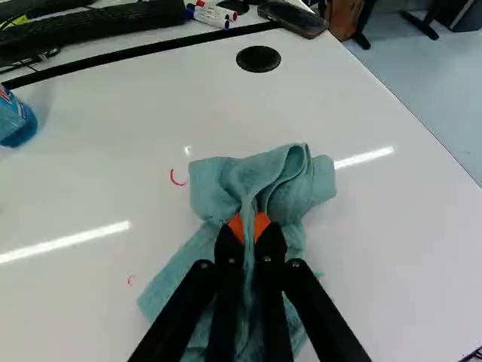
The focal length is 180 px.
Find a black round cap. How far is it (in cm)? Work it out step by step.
Location: (257, 59)
Endpoints: (236, 59), (281, 59)
Size in the image = 281 - 236 = 45 px
Actual size: about 9.0 cm
Distance from the camera = focal length * actual size / size in the image = 180 * 9.0 / 45 = 36.0 cm
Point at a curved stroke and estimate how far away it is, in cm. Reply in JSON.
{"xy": [175, 182], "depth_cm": 24.2}
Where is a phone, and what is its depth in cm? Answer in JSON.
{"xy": [292, 18], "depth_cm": 40.4}
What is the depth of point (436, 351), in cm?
16.0
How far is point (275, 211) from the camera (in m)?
0.175
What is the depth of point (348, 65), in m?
0.351
